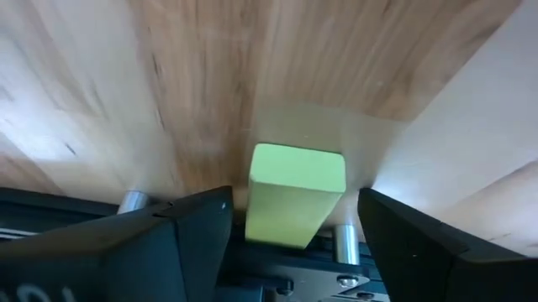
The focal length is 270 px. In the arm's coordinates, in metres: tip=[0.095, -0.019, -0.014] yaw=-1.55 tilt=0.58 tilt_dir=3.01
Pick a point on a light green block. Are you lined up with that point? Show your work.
Light green block: at (296, 195)
Where the gripper would land: (296, 201)
Offset right in the image ≈ -0.002 m
Offset up in the image ≈ 0.019 m
Image right, in the arm's axes = (cos(yaw), sin(yaw)) = (cos(-1.55), sin(-1.55)) = (0.021, -1.000)
Image up, in the arm's axes = (-sin(yaw), cos(yaw)) = (1.000, 0.021)
Move = offset right * image right + offset up * image up = -0.002 * (0.021, -1.000) + 0.019 * (1.000, 0.021) = (0.019, 0.002) m
Goal = tip + move = (0.095, -0.019) + (0.019, 0.002) = (0.114, -0.017) m
Length of the move = sqrt(0.019^2 + 0.002^2) = 0.019 m
Lined up (within 0.02 m)? 0.019 < 0.02, so yes
